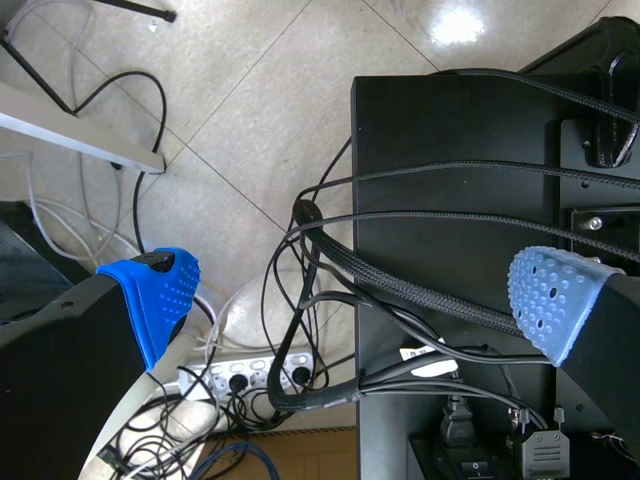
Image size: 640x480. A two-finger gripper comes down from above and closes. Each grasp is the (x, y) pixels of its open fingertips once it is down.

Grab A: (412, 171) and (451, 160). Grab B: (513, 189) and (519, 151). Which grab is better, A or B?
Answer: B

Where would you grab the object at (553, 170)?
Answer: [[454, 186], [458, 143]]

